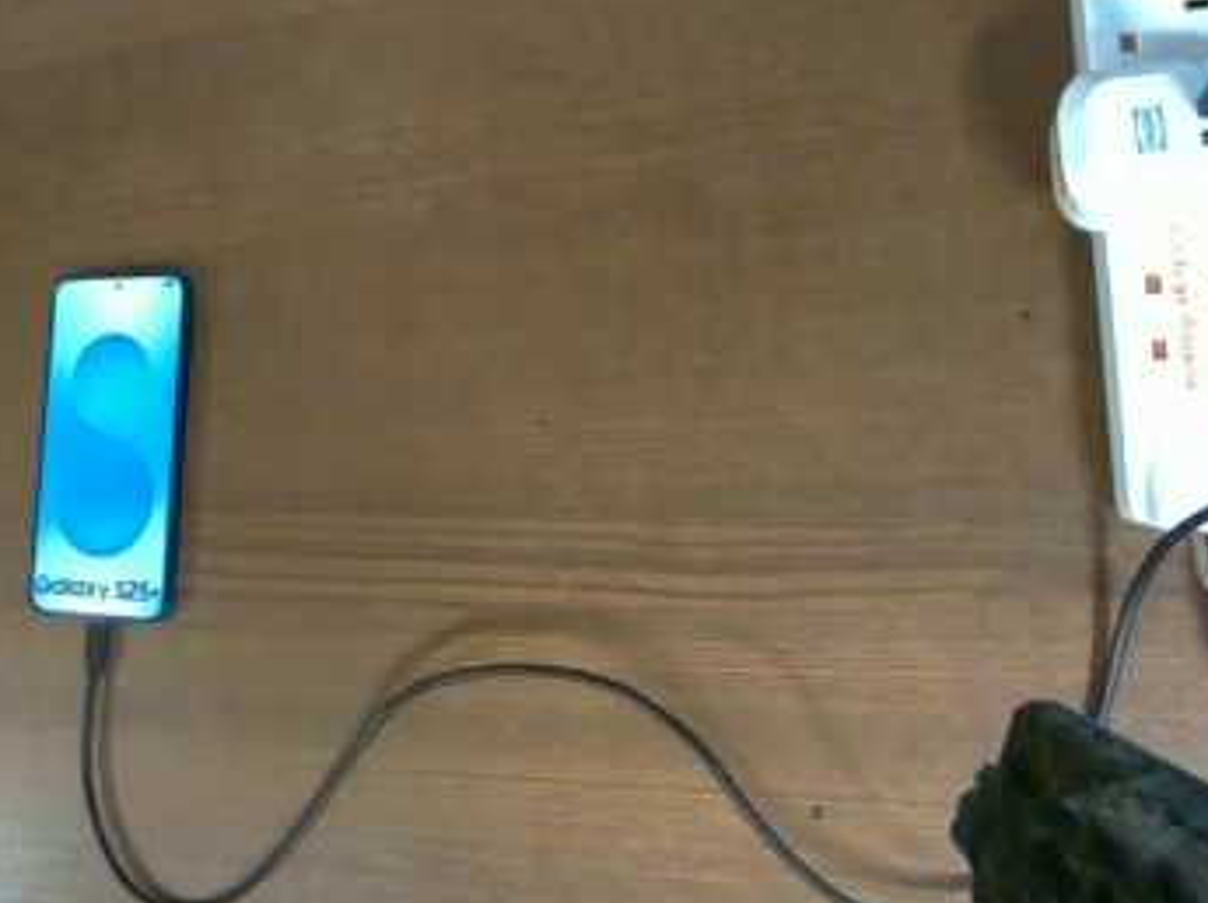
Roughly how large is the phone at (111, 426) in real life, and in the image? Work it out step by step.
Actual size ~ 15.5 cm
Opposite edges: (101, 618), (119, 279)
Apparent size = sqrt((119 - 101)**2 + (618 - 279)**2) = 339 px
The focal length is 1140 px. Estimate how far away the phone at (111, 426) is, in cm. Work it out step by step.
Depth = focal length * actual size / apparent size = 1140 * 15.5 / 339 = 52.1 cm
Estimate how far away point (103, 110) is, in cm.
56.6
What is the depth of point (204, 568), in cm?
50.8
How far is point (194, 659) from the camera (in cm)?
50.3
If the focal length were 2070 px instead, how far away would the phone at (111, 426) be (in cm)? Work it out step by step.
Depth = focal length * actual size / apparent size = 2070 * 15.5 / 339 = 94.6 cm
